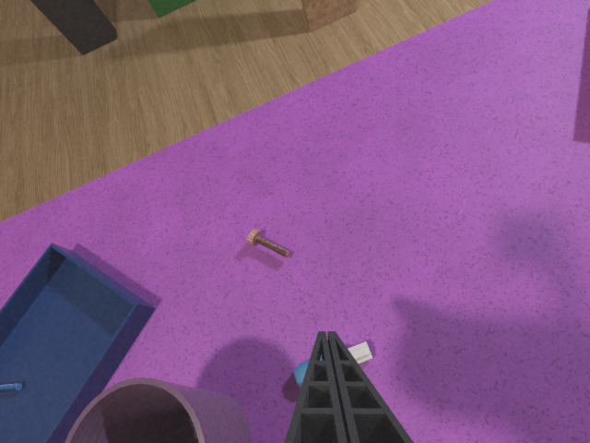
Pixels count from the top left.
Taking 20 cm as the threshold, is the tray at [62, 344] beyond it from the camera? Reply YES or NO. -> YES
Need depth of the bolt at [258, 239] from the camera. (Unit: centimeters) -> 30
Judge whether point [153, 26] lies more than 300 cm away from the camera. Reply YES or NO. -> NO
